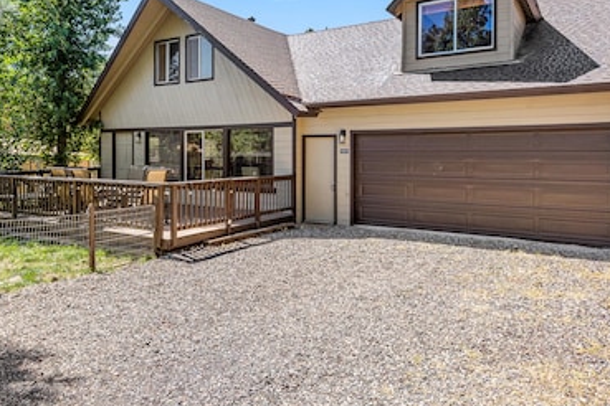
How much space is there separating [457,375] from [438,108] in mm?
7278

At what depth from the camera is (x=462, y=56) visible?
11.1m

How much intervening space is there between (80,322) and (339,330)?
2.73 metres

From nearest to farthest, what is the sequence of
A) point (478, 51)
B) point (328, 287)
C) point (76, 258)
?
point (328, 287) < point (76, 258) < point (478, 51)

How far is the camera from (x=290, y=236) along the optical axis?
1041 cm

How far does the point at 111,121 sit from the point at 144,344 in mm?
10943

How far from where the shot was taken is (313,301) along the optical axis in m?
6.21

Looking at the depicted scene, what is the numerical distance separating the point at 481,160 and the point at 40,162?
41.2 feet

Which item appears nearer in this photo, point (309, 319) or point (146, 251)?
point (309, 319)

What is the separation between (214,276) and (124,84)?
8773mm

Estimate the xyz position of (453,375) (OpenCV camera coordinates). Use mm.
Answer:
(1146, 1348, 4274)

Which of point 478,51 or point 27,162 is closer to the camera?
point 478,51

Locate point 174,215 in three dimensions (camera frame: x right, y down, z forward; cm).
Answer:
(-228, 20, 853)

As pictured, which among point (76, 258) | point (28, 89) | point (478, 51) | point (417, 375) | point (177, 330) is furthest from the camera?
point (28, 89)

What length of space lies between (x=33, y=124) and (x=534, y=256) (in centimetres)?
1267

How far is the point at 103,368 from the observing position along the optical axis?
4192mm

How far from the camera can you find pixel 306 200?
1215 centimetres

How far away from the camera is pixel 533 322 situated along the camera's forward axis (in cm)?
562

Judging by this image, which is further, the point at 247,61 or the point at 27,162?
the point at 27,162

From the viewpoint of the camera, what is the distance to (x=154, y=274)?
729cm

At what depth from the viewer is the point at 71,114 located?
1383 centimetres

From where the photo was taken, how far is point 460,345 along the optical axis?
491cm

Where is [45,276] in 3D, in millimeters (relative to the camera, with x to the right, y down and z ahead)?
(-3745, 1056, 6968)
